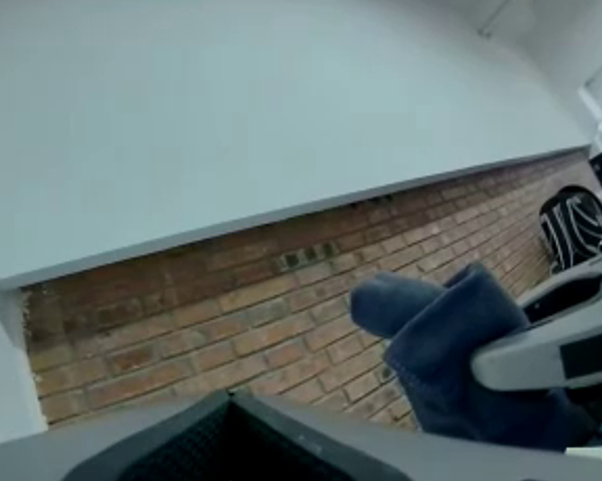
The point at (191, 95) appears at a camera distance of 0.86 m.
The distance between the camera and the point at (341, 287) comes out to 1.00 m.
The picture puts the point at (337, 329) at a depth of 0.93 m.
